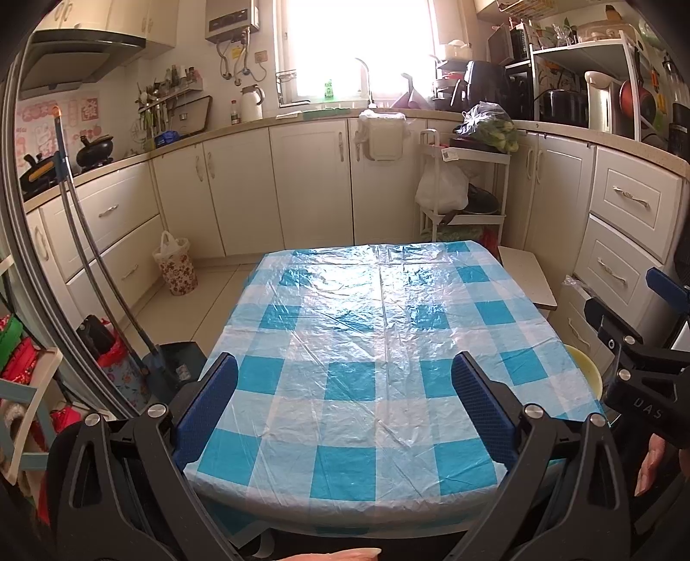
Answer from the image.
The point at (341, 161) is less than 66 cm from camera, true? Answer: Nope
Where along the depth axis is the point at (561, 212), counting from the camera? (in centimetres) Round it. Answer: 68 cm
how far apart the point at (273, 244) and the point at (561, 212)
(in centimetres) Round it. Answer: 135 cm
